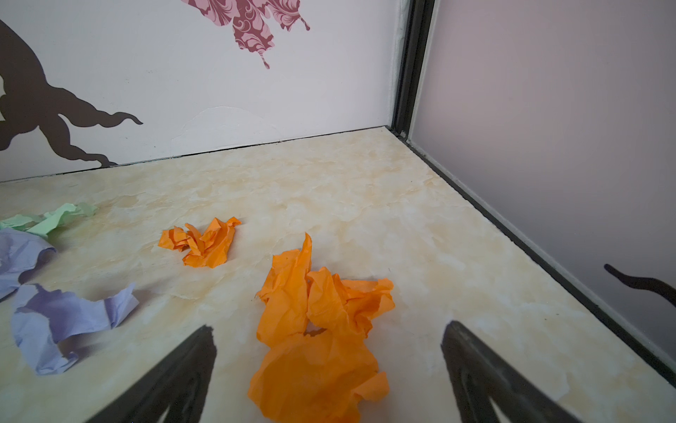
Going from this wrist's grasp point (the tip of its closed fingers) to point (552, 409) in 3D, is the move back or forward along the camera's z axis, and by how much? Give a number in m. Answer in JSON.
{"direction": "back", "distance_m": 0.038}

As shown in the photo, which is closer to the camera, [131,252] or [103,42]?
[131,252]

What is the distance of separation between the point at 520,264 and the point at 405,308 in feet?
0.41

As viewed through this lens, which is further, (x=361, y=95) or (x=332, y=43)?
(x=361, y=95)

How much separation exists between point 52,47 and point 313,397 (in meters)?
0.53

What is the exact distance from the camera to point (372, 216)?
28.2 centimetres

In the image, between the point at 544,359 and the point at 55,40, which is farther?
the point at 55,40

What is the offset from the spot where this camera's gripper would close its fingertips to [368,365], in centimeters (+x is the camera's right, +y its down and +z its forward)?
(3.0, 5.8, 7.3)

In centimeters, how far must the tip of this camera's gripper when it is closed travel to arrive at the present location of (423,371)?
11.6

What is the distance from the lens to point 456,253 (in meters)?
0.24

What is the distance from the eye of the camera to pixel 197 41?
14.70 inches

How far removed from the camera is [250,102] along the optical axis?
438 mm

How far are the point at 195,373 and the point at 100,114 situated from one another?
482 mm

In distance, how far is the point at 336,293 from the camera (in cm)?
18.1

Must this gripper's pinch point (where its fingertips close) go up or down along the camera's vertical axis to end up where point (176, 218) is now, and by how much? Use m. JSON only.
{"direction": "up", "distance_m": 0.031}

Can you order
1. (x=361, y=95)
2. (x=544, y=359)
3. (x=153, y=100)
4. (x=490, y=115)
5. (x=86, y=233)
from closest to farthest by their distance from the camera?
(x=544, y=359) → (x=86, y=233) → (x=490, y=115) → (x=153, y=100) → (x=361, y=95)

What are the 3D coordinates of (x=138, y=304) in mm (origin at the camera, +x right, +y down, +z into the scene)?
(-166, 85, 208)

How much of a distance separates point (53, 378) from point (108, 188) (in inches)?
9.79

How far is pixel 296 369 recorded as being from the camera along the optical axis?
0.515ft

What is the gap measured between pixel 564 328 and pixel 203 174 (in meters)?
0.43

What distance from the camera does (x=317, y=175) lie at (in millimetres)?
350

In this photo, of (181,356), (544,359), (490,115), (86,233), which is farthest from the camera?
(490,115)

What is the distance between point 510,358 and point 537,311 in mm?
53

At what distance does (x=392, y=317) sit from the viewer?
0.19 metres

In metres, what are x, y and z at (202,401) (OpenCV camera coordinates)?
(-0.046, 0.069, 0.087)

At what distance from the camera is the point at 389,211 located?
0.947 ft

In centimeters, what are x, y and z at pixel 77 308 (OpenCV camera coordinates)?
(-18.4, 7.4, 17.4)
